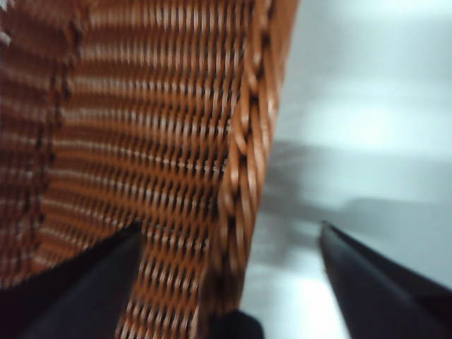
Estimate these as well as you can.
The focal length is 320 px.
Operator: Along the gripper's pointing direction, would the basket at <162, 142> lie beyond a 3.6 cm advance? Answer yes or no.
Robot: yes
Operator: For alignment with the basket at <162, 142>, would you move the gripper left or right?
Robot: left
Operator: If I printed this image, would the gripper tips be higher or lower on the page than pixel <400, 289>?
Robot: higher
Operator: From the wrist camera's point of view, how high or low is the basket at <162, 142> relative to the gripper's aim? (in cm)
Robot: up 1.6
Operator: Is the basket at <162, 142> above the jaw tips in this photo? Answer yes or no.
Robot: yes
